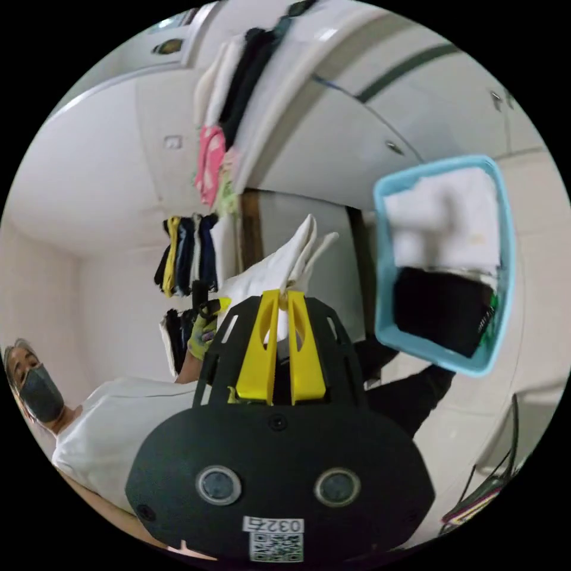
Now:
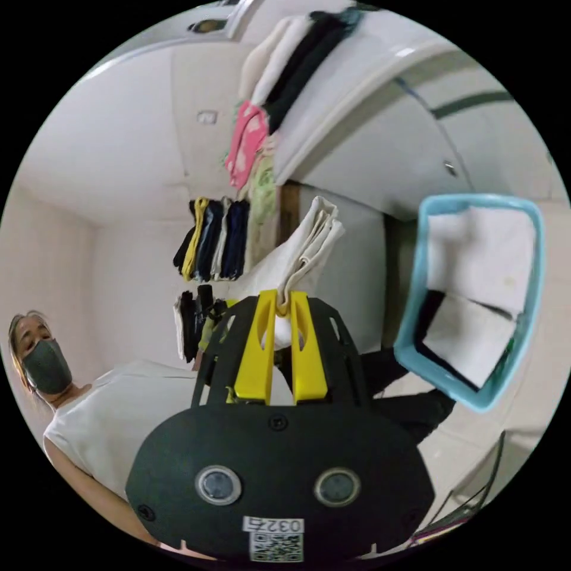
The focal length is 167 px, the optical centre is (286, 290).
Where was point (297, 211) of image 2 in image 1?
[258, 215]
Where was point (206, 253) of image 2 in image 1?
[183, 267]
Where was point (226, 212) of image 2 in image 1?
[197, 227]
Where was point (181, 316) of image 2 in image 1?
[168, 333]
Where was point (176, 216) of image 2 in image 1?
[156, 241]
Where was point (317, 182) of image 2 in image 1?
[274, 186]
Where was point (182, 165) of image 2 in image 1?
[155, 189]
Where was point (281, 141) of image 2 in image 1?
[236, 154]
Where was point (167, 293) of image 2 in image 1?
[155, 317]
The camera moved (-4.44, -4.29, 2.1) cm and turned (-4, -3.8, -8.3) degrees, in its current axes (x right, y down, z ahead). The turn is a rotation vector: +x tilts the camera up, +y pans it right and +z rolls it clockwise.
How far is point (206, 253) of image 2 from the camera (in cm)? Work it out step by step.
Match in image 1: (183, 267)
Lens distortion: too large to triangulate
Depth ~ 55.2 cm
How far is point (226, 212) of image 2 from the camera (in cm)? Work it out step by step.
Match in image 1: (197, 227)
Lens distortion: too large to triangulate
Depth ~ 50.1 cm
